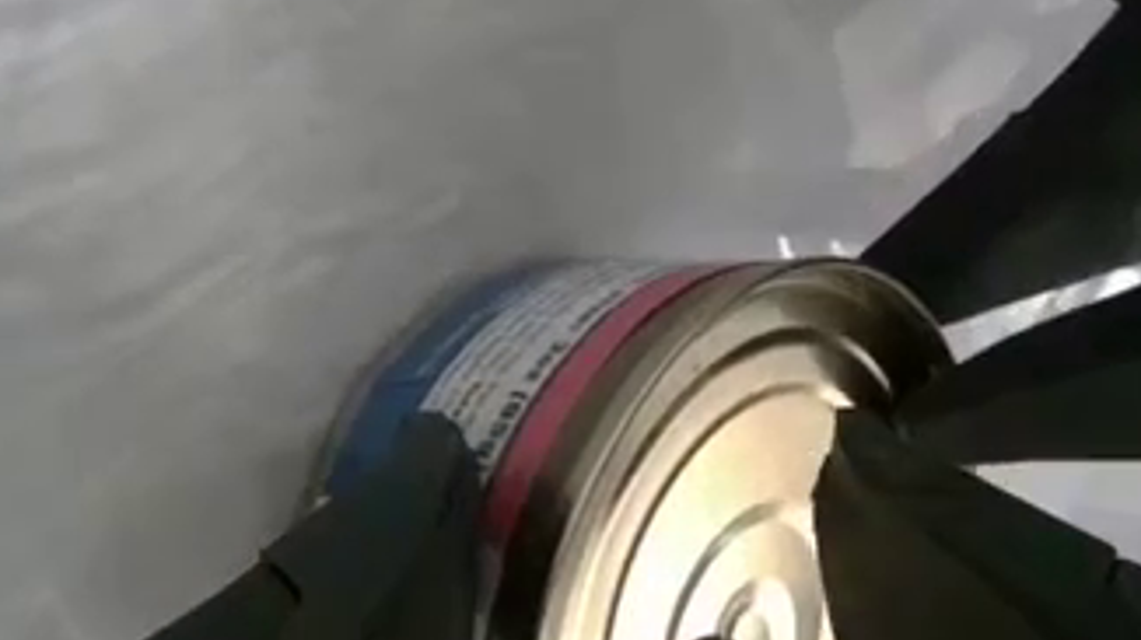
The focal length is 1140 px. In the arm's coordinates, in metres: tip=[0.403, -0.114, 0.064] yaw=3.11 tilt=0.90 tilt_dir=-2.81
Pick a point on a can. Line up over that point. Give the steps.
Can: at (642, 382)
Going straight down, the gripper lands at: (631, 471)
Offset right in the picture ≈ 0.003 m
Offset up in the picture ≈ 0.008 m
Picture right, in the arm's axes = (cos(yaw), sin(yaw)) = (cos(3.11), sin(3.11)) = (-1.000, 0.032)
Picture up, in the arm's axes = (-sin(yaw), cos(yaw)) = (-0.032, -1.000)
Move = offset right × picture right + offset up × picture up = 0.003 × (-1.000, 0.032) + 0.008 × (-0.032, -1.000) = (-0.003, -0.008) m
New position = tip + move = (0.403, -0.114) + (-0.003, -0.008) = (0.400, -0.122) m
Length of the move = √((-0.003)² + (-0.008)²) = 0.009 m
Lined up before moving (within 0.02 m)? 0.009 < 0.02, so yes
